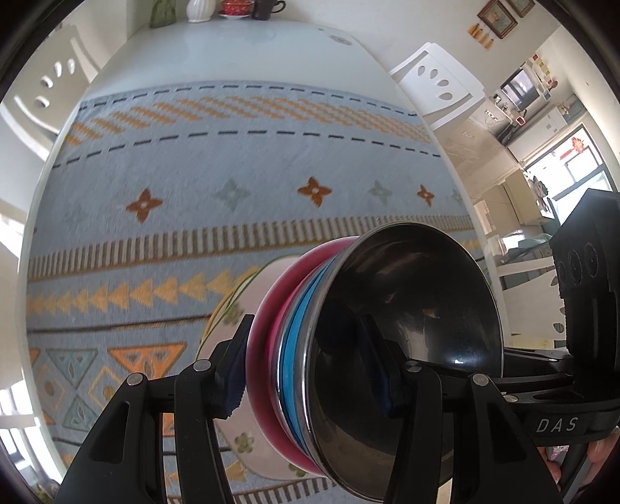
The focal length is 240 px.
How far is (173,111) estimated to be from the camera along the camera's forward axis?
0.835 ft

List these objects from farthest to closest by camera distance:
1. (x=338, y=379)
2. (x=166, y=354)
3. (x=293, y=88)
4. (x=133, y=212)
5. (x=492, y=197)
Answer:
(x=492, y=197) > (x=293, y=88) > (x=133, y=212) > (x=166, y=354) > (x=338, y=379)

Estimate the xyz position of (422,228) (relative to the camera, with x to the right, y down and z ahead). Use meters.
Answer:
(0.066, -0.017, 0.124)

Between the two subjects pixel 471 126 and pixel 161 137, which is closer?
pixel 161 137

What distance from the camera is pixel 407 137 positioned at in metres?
0.383

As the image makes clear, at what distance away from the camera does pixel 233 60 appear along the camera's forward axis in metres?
0.333

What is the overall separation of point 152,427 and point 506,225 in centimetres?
333.0

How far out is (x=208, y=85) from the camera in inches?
11.33

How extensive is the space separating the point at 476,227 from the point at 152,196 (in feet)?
1.675

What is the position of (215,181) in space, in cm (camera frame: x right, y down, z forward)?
(-10.1, -8.4, 24.0)

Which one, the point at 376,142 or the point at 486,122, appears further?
the point at 486,122

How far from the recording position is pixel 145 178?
0.706 feet

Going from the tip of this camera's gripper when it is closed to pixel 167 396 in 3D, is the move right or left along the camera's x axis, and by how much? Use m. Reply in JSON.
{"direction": "left", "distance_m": 0.050}

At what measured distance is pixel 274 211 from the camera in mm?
249

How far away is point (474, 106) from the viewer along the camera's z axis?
1.637 feet

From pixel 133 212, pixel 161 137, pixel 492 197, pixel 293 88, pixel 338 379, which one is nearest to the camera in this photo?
pixel 338 379

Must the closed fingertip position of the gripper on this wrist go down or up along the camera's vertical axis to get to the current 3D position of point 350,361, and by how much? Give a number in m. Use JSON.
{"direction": "down", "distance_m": 0.023}

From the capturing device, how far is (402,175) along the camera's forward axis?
33.5 cm

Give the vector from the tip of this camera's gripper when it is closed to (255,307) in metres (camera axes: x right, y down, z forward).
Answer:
(-0.035, -0.001, 0.026)

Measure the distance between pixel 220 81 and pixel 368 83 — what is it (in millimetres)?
331

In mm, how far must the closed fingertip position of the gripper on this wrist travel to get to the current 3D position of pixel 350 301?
26

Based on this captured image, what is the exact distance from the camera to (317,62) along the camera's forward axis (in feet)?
1.332

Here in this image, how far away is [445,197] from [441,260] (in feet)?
0.958

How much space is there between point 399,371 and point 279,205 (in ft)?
0.694

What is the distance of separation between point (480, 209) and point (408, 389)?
117.28 inches

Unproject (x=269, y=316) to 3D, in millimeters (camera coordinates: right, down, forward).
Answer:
(-18, 28, 109)

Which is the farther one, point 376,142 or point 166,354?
point 376,142
